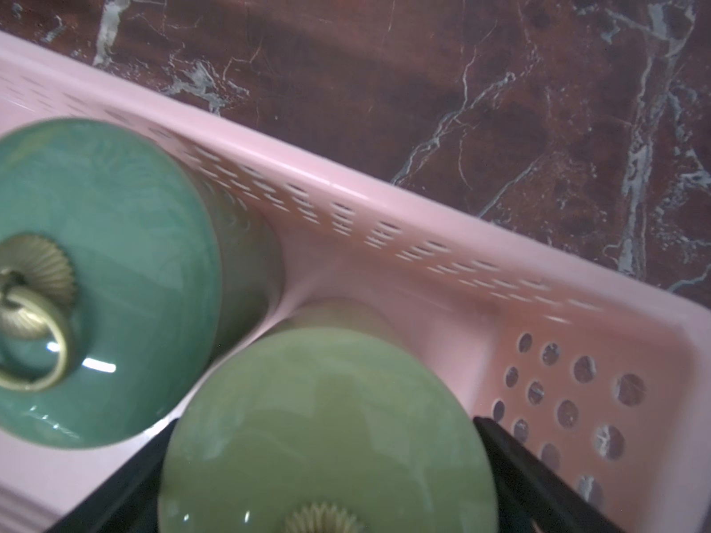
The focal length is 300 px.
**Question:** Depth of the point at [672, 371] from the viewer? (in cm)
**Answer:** Maybe 8.3cm.

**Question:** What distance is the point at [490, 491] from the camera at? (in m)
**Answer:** Roughly 0.070m from the viewpoint.

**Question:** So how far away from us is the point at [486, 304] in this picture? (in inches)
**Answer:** Close to 6.1in.

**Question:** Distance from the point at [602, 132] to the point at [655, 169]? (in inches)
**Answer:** Just about 1.2in.

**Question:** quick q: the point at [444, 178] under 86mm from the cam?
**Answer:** no

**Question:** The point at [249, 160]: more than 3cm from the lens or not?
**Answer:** yes

